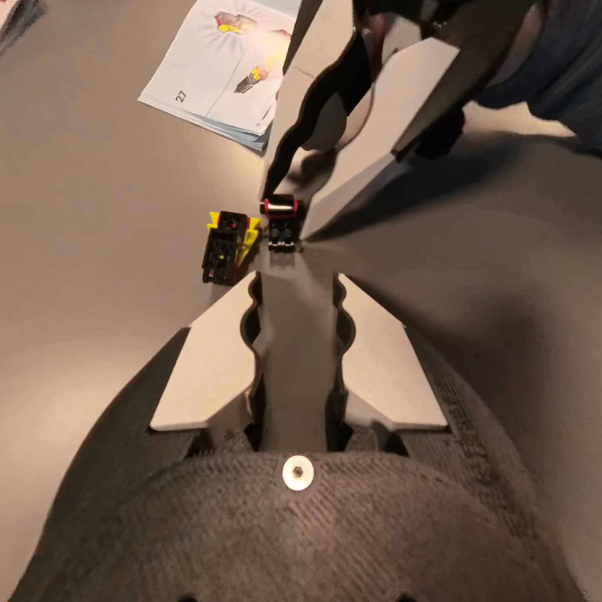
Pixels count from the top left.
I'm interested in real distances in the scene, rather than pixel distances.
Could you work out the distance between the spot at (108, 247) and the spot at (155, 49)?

17.6 cm

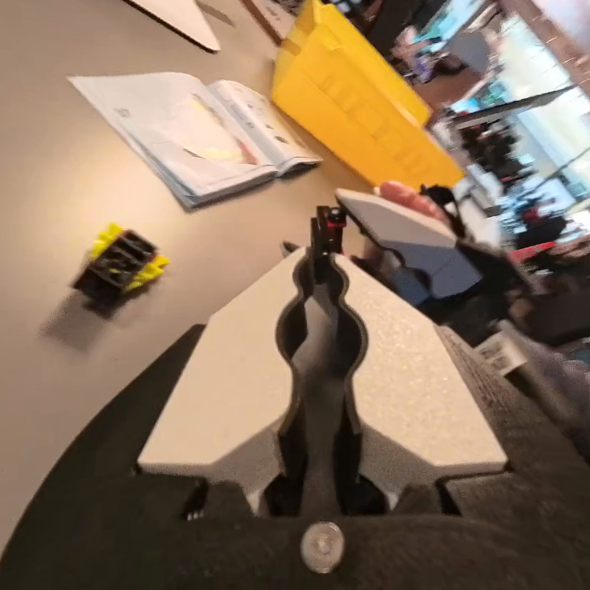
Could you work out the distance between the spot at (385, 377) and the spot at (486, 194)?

187.8 cm

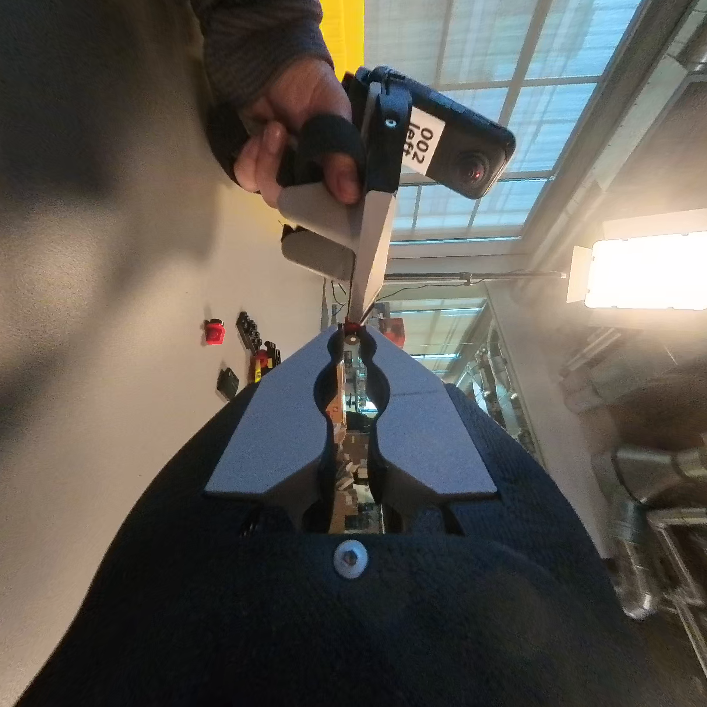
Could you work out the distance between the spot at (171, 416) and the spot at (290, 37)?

20.2 cm

